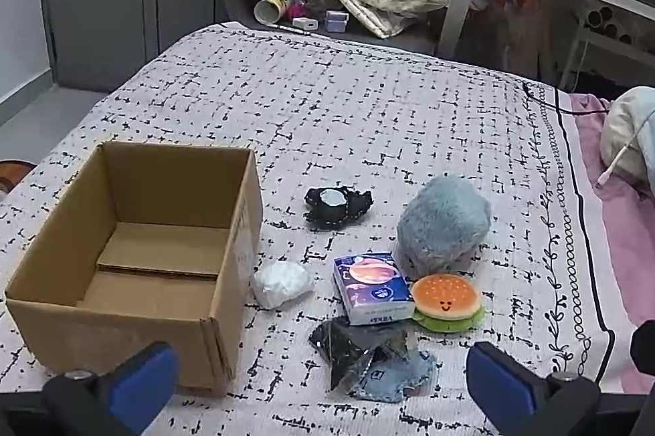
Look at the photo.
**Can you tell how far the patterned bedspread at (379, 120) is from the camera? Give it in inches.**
25.6 inches

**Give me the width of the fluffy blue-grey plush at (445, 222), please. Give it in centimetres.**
8.2 centimetres

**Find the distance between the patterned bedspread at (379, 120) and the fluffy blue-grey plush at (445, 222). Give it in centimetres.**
29.8 centimetres

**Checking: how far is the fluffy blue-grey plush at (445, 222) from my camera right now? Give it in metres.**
0.388 metres

